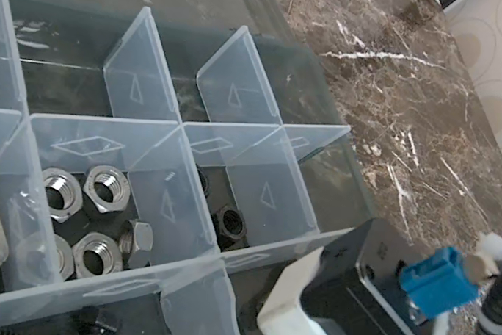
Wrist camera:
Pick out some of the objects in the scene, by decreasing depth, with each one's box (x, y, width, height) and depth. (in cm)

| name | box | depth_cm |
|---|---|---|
| black nut | [212, 206, 34, 45] | 28.8 |
| silver hex nut | [84, 165, 47, 50] | 24.9 |
| silver hex nut | [120, 219, 34, 50] | 24.3 |
| silver hex nut | [42, 168, 41, 55] | 23.1 |

